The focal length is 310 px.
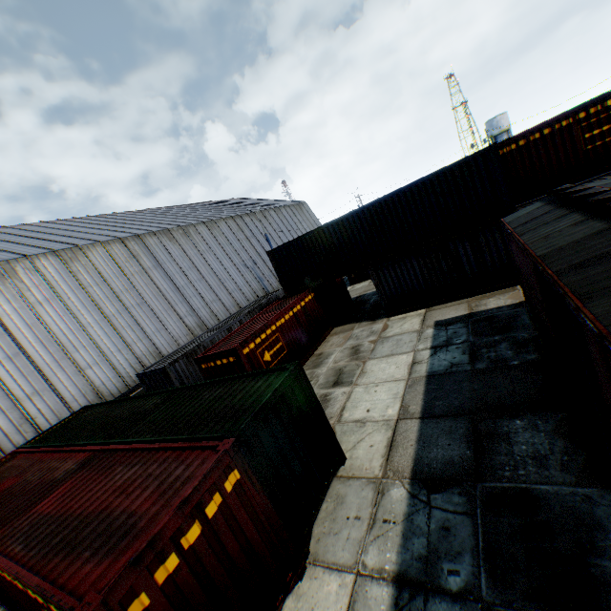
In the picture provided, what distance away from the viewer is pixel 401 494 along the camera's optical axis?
642cm

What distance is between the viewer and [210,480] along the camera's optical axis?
15.5 ft

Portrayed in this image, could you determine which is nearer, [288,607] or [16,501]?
[288,607]

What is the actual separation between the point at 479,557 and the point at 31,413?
18731mm

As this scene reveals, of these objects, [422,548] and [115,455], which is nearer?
[422,548]

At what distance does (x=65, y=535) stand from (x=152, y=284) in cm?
1977

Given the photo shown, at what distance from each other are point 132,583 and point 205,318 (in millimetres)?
21855

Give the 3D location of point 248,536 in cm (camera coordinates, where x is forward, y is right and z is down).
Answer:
(500, -93, 377)

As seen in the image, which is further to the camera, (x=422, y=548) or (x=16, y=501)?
(x=16, y=501)

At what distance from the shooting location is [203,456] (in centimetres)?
539

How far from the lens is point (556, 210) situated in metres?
7.75

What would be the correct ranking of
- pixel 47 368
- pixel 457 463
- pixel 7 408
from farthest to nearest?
pixel 47 368 > pixel 7 408 > pixel 457 463

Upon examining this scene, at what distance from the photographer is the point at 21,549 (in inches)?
202

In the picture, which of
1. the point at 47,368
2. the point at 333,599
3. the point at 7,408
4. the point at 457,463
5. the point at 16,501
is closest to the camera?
the point at 333,599

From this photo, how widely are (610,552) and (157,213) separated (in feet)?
130

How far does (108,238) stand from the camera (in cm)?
2225

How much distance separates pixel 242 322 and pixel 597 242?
57.3 feet

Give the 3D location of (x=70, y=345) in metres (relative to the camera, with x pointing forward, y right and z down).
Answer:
(17.08, -13.16, 2.21)

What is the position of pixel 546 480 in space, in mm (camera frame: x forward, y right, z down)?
(5445, 4297, 3123)

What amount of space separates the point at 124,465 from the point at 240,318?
44.5ft

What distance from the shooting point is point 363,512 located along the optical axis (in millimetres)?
6410

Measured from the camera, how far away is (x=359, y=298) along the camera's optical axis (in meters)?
23.6

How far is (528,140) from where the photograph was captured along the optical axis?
13570mm
